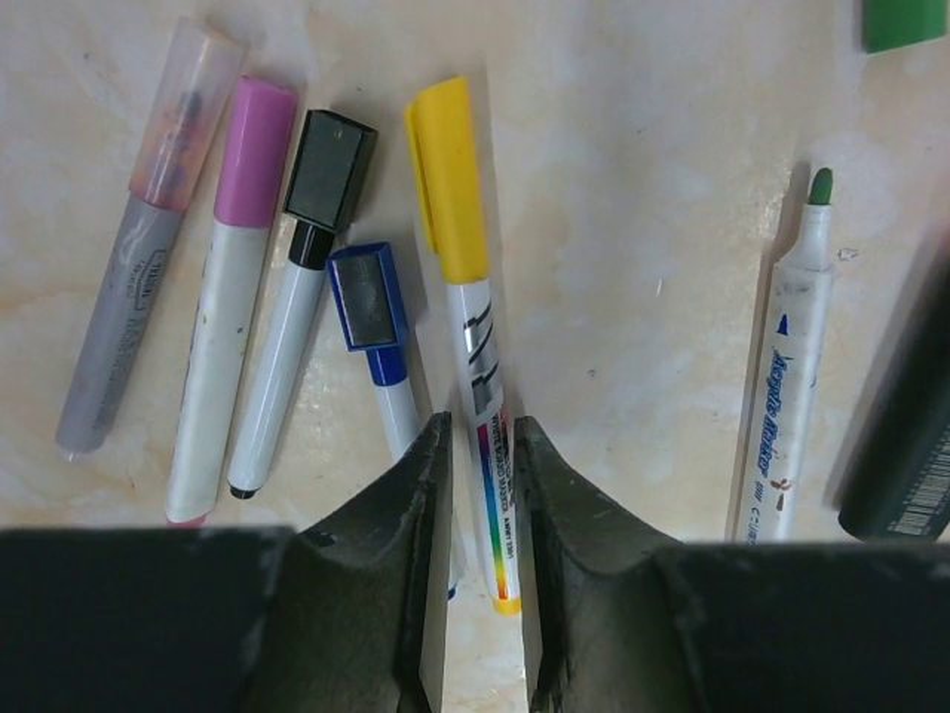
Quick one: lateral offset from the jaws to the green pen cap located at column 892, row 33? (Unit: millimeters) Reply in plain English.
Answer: My estimate is 77 mm to the right.
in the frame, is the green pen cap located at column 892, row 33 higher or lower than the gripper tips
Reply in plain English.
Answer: In the frame, the green pen cap located at column 892, row 33 appears higher than the gripper tips.
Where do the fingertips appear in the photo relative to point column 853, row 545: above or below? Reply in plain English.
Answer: In the photo, the fingertips are above point column 853, row 545.
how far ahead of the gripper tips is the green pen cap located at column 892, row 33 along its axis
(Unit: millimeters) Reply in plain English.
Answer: Roughly 38 mm.
